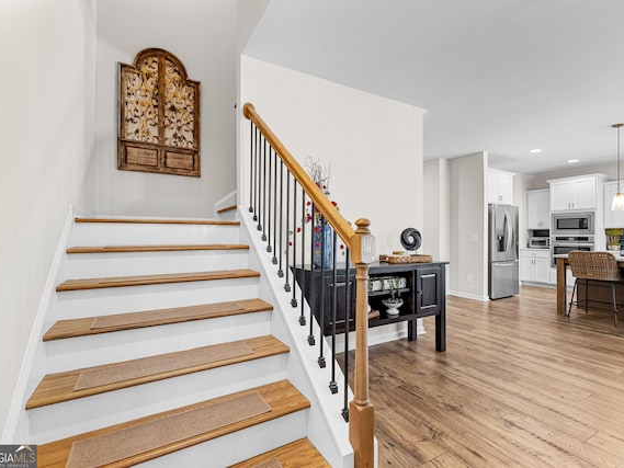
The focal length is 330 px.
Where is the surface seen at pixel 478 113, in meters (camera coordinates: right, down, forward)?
(1.99, -1.44, 3.93)

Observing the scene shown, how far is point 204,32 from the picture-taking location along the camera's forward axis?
4.04m

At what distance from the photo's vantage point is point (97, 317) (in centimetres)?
173

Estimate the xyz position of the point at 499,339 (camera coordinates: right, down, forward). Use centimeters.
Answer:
(204, 114, 358)

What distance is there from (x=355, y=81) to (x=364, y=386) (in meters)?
2.81

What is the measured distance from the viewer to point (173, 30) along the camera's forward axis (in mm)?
3852

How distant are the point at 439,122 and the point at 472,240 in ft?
8.24

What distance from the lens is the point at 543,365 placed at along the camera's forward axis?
2.85m

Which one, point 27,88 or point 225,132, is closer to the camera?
point 27,88

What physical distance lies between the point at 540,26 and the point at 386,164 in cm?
166

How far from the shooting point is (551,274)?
699 cm

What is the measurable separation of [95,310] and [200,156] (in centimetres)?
264

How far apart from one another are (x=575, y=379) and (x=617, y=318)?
9.06 feet

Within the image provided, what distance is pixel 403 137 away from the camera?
3718 millimetres

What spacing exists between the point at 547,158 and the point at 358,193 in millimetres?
5002

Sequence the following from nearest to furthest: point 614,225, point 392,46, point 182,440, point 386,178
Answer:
point 182,440 → point 392,46 → point 386,178 → point 614,225

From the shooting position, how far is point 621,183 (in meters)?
6.29

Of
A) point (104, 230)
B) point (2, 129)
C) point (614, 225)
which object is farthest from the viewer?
point (614, 225)

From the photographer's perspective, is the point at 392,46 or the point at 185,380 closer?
the point at 185,380

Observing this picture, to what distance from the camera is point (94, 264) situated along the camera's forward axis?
1938mm

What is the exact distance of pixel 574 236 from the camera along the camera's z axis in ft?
21.9

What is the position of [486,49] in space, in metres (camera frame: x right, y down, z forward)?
(1.36, -1.44, 2.58)

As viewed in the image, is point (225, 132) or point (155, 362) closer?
point (155, 362)
